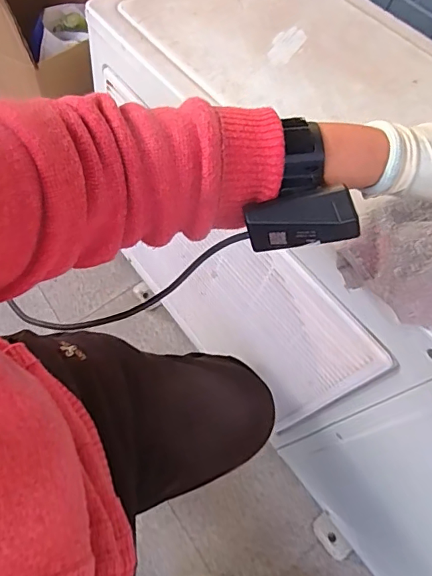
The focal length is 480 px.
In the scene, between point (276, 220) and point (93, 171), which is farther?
point (276, 220)

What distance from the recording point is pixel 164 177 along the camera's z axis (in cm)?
29.8

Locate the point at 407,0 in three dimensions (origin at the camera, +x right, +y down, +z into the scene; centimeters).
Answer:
(32.7, -49.8, 76.4)

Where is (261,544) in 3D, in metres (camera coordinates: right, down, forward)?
(0.069, 0.437, 1.021)

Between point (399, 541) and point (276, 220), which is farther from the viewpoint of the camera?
point (399, 541)

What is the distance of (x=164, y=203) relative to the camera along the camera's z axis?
30.9 cm

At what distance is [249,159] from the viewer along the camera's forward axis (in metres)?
0.307

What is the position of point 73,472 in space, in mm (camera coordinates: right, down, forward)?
(-82, 96, 289)

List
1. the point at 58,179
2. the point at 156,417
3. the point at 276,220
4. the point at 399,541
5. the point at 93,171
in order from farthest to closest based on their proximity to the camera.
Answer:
the point at 399,541 → the point at 156,417 → the point at 276,220 → the point at 93,171 → the point at 58,179

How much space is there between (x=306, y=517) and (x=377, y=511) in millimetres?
277

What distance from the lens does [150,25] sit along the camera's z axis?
55.4cm

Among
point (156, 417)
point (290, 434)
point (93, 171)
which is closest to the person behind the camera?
point (93, 171)

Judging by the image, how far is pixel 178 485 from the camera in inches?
25.43

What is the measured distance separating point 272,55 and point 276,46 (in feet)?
0.064

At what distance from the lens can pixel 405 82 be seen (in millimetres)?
571

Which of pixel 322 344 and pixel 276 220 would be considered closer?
pixel 276 220

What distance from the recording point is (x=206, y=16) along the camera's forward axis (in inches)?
22.40

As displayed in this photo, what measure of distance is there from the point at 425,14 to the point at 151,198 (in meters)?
0.730

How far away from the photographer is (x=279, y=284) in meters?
0.611

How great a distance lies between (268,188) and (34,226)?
154 millimetres

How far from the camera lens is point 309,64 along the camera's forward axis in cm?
56.1

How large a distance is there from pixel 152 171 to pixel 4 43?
0.589m

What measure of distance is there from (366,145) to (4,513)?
29.1 cm
